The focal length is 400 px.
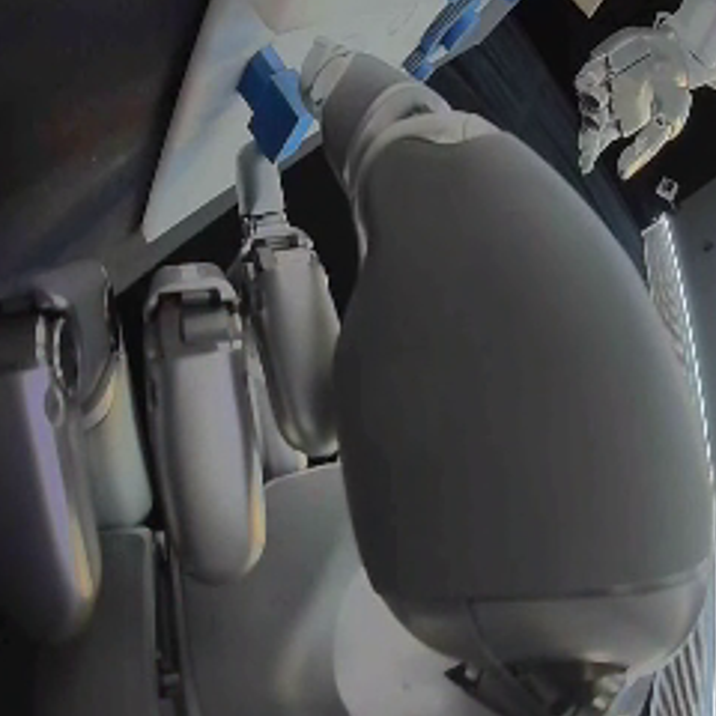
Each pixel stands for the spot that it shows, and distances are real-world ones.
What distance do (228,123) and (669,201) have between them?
10.769 ft

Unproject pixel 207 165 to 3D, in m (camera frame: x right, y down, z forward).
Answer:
(-0.063, -0.061, 0.151)

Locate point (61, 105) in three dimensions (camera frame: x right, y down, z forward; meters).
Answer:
(-0.070, -0.042, 0.071)

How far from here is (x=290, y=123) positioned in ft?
0.361

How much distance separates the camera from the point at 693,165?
213.2 centimetres

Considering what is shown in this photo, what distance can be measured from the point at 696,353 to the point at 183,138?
235.0 cm

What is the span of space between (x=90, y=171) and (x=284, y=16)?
72 mm

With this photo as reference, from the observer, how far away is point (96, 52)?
0.220 feet

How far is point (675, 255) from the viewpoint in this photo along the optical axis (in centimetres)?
216.8

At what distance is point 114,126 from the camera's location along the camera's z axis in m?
0.094

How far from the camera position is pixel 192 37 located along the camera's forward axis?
89mm

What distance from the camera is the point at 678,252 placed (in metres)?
2.147

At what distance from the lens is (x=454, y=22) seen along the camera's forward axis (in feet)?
0.774

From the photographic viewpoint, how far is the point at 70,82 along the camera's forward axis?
67mm

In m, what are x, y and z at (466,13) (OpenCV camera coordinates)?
(0.079, -0.192, 0.233)
